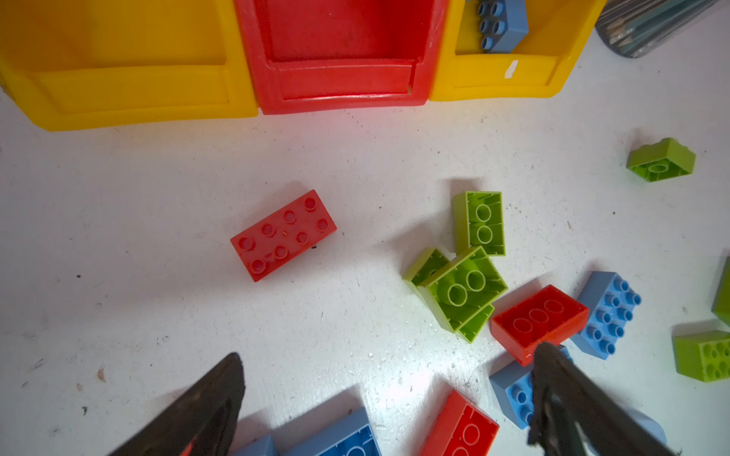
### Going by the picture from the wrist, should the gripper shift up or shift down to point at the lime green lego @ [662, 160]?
Up.

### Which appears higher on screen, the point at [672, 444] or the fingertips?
The fingertips.

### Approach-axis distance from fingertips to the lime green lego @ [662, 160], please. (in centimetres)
17.6cm.

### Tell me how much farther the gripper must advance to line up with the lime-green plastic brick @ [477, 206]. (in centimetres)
12.4cm.

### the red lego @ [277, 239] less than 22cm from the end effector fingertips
Yes.

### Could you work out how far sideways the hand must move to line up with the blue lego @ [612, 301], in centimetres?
Right: 21.3cm.

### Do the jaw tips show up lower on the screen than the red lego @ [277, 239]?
Yes.

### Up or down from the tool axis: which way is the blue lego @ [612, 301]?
Down.

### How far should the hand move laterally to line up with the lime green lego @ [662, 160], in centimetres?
Right: 28.3cm.

